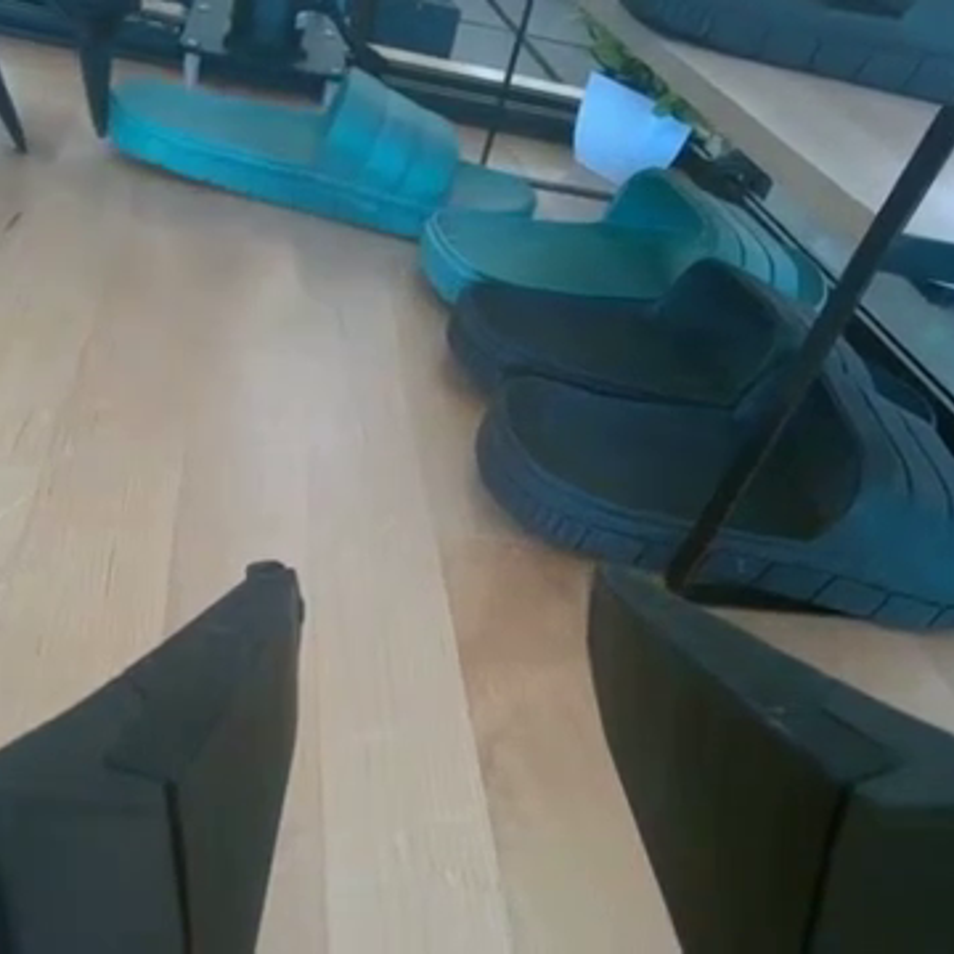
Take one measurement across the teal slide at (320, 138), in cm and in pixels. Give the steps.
True span ≈ 26.1 cm
Edges: (116, 88), (530, 191)
Span in the image = √((530 - 116)² + (191 - 88)²) = 427 px
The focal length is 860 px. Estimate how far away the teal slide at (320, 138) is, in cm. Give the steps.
Depth = focal length × true span / span in the image = 860 × 26.1 / 427 = 52.6 cm
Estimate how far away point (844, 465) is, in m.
0.315
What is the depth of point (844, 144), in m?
0.305
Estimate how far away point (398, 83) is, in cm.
70.0
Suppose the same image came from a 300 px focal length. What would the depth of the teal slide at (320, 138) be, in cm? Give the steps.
Depth = focal length × true span / span in the image = 300 × 26.1 / 427 = 18.3 cm
